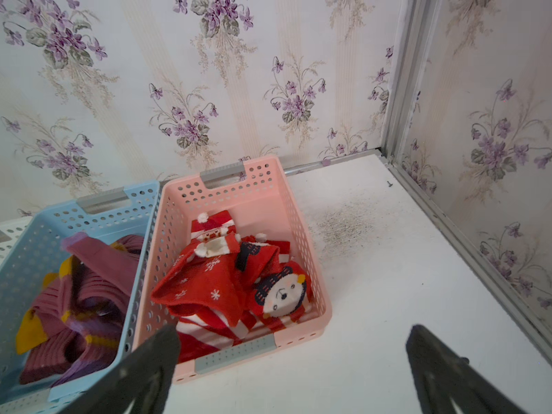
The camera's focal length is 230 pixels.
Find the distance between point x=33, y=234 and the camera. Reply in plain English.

Along the camera's viewing axis, point x=33, y=234 is 40.6 cm out.

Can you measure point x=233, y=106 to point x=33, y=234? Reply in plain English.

The estimated distance from point x=33, y=234 to point x=233, y=106 is 39.3 cm.

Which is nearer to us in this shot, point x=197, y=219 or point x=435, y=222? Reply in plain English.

The nearer to the camera, of point x=197, y=219 and point x=435, y=222, is point x=435, y=222.

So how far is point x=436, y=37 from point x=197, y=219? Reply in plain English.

Straight-line distance, point x=436, y=37 to point x=197, y=219: 52.5 cm.

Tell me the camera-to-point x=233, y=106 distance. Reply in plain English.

From where the picture was taken, point x=233, y=106 is about 45.6 cm away.

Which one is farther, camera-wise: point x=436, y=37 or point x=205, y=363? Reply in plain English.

Between point x=205, y=363 and point x=436, y=37, the one that lies farther from the camera is point x=436, y=37.

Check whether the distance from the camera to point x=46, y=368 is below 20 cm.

No.

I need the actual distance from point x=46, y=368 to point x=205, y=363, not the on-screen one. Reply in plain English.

The straight-line distance between point x=46, y=368 and point x=205, y=363 is 23.9 cm.

